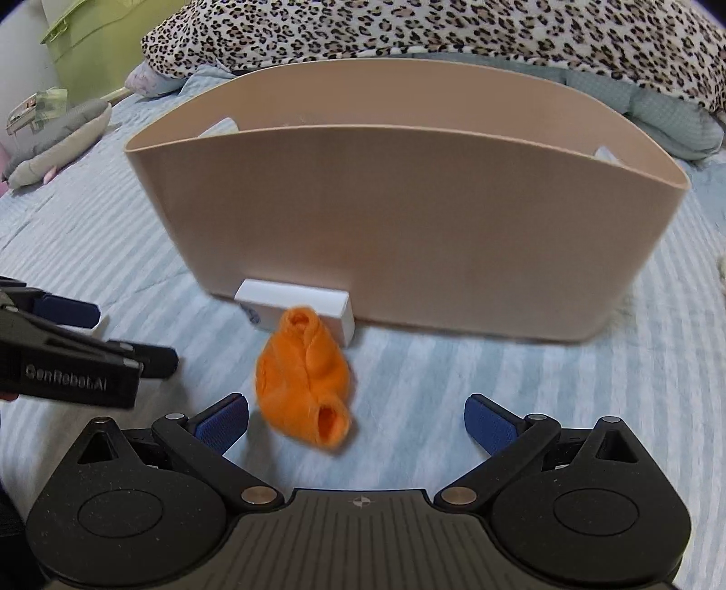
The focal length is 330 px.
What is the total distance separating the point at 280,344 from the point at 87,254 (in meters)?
0.275

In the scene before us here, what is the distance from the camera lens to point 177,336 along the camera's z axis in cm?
19.2

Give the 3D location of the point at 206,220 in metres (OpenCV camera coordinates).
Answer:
(-0.074, -0.047, 0.146)

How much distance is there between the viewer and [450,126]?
0.837ft

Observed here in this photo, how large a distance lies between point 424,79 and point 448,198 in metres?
0.199

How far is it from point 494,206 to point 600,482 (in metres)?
0.094

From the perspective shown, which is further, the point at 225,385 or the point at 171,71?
the point at 171,71

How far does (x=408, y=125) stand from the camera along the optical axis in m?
0.263

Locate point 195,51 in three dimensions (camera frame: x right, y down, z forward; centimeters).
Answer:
(-41.2, -66.4, 56.8)

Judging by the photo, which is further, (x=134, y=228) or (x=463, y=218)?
(x=134, y=228)

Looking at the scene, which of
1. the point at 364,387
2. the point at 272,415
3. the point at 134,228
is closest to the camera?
the point at 272,415

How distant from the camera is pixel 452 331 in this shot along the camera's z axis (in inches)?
7.23

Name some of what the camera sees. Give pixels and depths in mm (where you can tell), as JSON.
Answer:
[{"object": "small white box", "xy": [281, 295], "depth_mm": 165}, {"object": "grey stuffed toy", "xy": [59, 135]}, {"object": "orange sock", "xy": [304, 376], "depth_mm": 138}, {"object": "beige plastic tub", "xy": [399, 226], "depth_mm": 126}, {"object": "leopard-print blanket", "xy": [408, 32], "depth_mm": 451}]

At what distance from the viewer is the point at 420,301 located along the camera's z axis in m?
0.162

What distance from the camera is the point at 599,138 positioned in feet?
0.581

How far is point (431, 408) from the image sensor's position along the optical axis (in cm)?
15.8

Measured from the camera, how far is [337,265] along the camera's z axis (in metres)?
0.152

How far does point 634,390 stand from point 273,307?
212 millimetres
